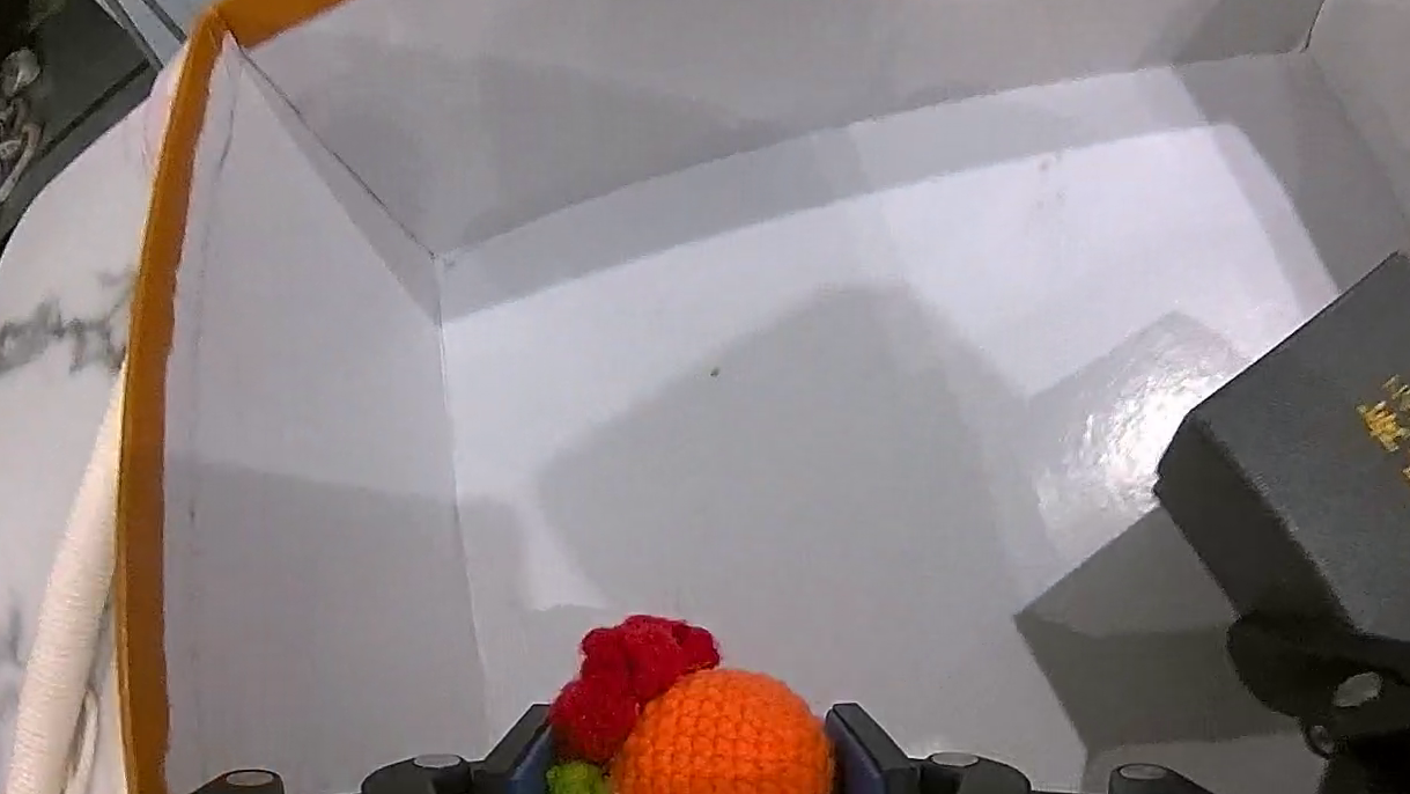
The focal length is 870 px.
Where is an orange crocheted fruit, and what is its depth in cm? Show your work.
Pixel: (724, 765)
Endpoints: (613, 788), (831, 788)
Size in pixels = 831 - 613 = 218 px
True size ≈ 3.1 cm
Depth = focal length * true size / size in pixels = 870 * 3.1 / 218 = 12.4 cm
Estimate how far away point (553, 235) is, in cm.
23.2
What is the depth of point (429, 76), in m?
0.172
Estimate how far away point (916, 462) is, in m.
0.198
